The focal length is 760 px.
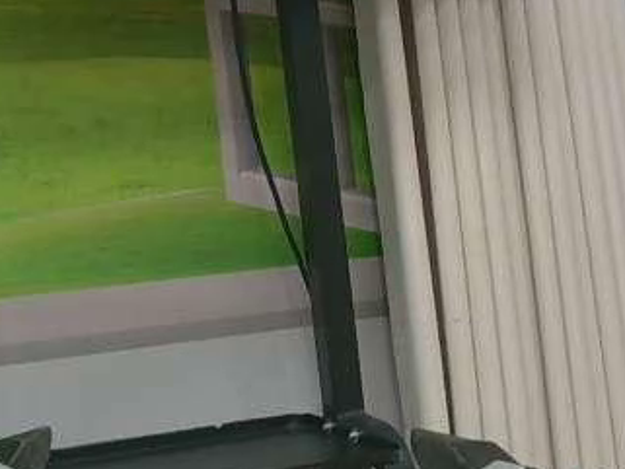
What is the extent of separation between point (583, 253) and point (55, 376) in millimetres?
688

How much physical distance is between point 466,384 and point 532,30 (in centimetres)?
45.7

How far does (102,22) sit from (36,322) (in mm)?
398

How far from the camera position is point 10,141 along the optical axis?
3.031 ft

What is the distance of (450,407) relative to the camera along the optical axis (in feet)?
3.18

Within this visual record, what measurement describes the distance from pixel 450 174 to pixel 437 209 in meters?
0.05

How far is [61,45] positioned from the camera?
0.95 metres

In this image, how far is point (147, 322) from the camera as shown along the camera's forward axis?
965mm

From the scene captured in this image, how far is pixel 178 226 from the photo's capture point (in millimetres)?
989

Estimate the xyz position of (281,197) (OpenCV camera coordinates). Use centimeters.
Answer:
(-4.4, -4.9, 103.8)

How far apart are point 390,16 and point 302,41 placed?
4.71 inches

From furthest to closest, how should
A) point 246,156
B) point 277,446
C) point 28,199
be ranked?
point 246,156, point 28,199, point 277,446

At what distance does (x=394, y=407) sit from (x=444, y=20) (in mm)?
510

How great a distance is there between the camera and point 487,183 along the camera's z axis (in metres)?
0.99

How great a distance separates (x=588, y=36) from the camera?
1058 mm

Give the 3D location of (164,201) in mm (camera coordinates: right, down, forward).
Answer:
(-194, -43, 985)

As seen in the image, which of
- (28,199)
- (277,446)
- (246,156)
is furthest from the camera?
(246,156)

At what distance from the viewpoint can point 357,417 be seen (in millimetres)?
898

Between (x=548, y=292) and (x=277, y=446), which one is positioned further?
(x=548, y=292)

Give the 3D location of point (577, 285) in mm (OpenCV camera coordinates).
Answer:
(331, 66, 1024)

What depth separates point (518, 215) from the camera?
1011mm

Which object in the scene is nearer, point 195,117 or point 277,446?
point 277,446

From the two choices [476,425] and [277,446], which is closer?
[277,446]
